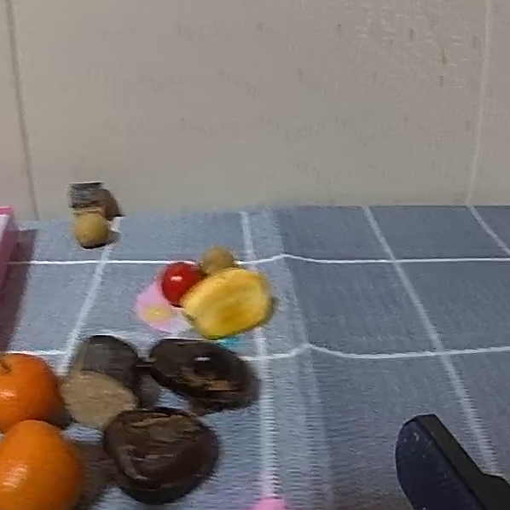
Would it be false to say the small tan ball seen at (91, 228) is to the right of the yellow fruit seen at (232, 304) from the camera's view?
Yes.
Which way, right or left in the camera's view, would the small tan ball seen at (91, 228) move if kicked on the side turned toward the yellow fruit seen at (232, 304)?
Left.
